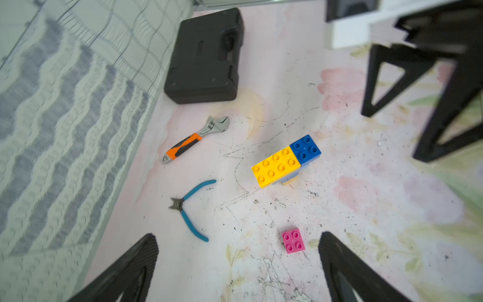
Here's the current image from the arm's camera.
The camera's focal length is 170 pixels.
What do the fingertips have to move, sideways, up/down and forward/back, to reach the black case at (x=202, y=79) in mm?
left: 86, up: 41 and forward: 368

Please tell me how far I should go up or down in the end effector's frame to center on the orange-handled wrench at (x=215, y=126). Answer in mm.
down: 58

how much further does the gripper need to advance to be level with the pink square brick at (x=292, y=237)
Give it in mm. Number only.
135

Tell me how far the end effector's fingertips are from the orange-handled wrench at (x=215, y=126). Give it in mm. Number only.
342

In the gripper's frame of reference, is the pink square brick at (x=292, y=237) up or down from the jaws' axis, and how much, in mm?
down: 178

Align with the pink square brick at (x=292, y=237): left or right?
right

